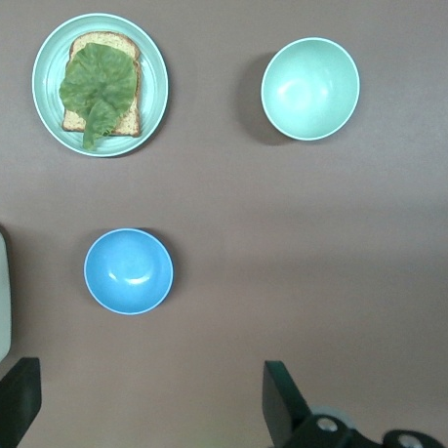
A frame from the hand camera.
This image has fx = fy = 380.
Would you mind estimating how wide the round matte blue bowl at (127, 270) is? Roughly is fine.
Approximately 5 inches.
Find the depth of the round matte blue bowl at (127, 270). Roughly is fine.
25 inches or so.
